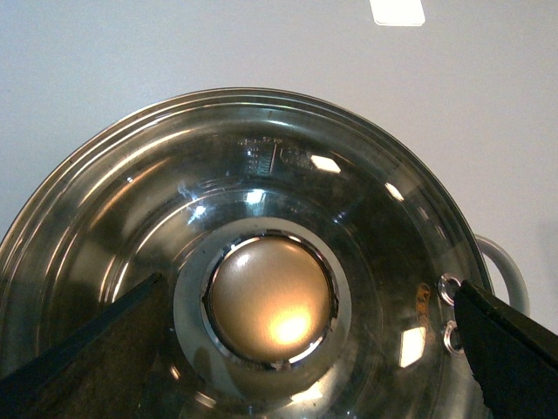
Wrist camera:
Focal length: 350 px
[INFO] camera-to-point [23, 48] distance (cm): 30.5
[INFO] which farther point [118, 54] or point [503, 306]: point [118, 54]
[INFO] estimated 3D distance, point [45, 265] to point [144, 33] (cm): 26.1
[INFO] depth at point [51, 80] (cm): 29.8
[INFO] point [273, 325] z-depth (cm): 9.7
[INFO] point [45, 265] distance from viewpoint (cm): 15.5
